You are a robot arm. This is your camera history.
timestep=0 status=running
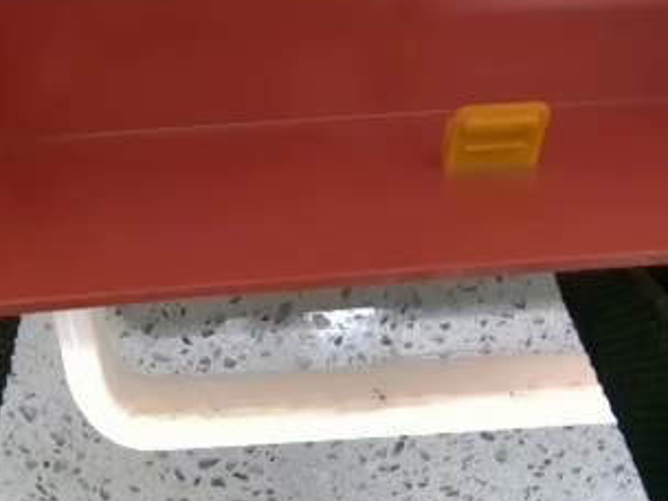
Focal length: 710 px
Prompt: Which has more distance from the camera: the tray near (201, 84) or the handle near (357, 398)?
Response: handle

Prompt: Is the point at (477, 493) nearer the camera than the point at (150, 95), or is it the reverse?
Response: point at (150, 95)

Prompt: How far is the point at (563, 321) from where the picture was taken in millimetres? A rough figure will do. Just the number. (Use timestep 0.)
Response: 179

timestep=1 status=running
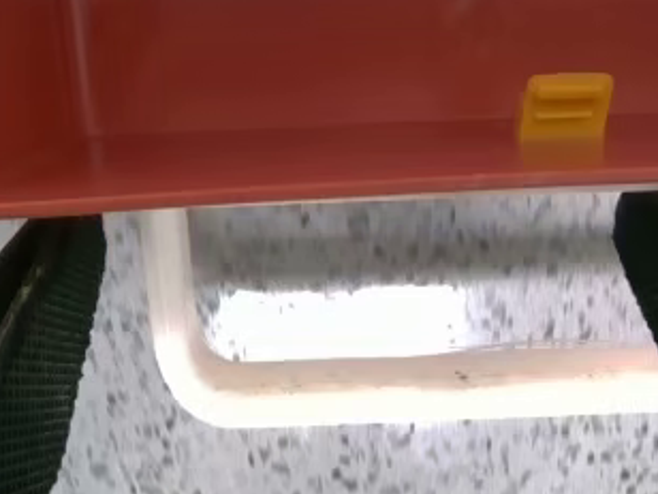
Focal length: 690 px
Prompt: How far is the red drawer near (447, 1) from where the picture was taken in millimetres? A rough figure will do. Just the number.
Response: 157

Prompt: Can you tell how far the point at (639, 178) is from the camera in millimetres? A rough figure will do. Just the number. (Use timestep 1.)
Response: 108

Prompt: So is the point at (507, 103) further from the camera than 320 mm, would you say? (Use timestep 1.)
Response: no

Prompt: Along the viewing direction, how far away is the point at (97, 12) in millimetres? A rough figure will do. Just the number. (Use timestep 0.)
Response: 132

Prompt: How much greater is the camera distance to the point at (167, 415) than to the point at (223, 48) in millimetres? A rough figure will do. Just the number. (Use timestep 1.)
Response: 27

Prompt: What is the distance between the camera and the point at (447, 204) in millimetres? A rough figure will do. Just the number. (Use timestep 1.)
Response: 173

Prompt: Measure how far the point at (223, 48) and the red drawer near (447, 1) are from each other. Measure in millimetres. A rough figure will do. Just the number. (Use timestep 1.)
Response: 52

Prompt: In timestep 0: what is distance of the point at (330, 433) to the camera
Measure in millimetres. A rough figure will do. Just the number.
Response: 168

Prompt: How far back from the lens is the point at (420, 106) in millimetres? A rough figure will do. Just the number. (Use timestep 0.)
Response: 149

